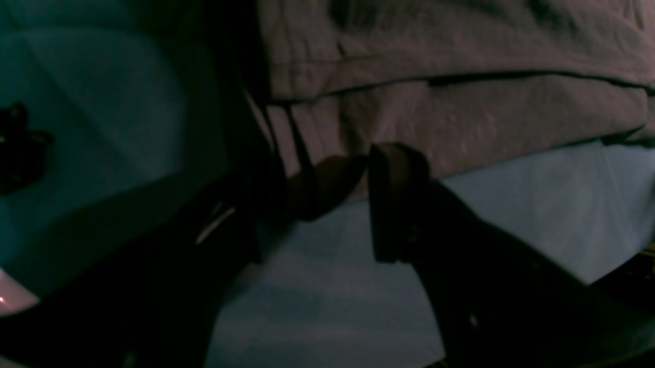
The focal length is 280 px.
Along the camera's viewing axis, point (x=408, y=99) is 0.129 m out.
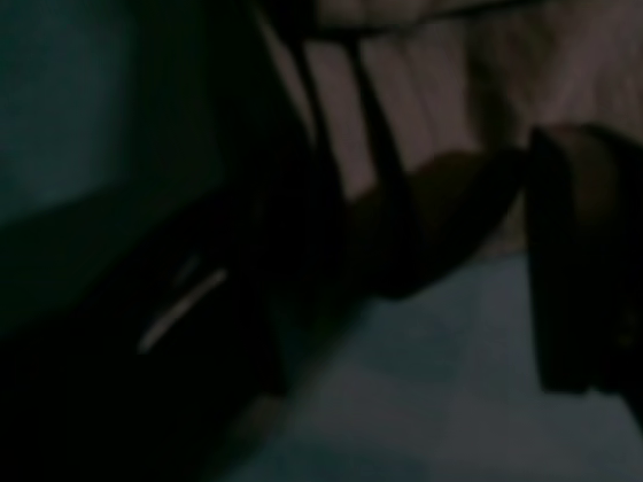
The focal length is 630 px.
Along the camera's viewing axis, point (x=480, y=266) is 0.129 m out.
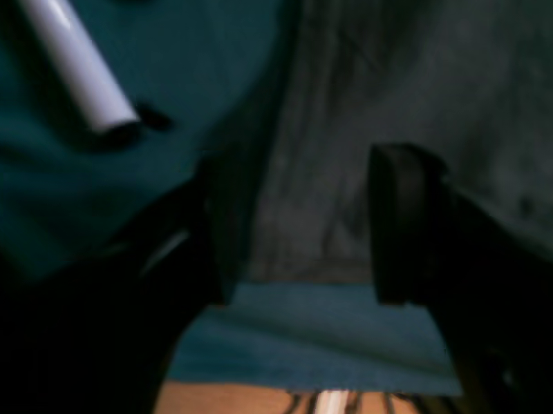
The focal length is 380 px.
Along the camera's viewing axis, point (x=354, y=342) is 0.170 m out.
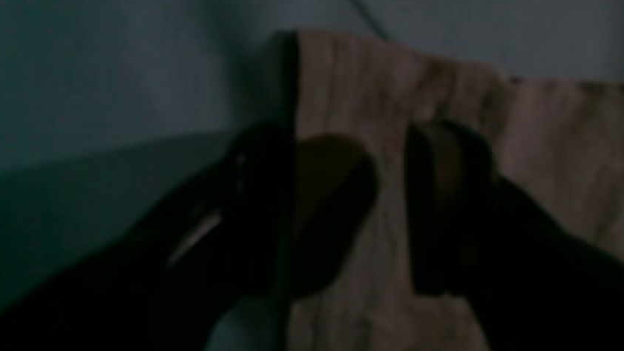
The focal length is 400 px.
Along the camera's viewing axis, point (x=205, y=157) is 0.112 m out.
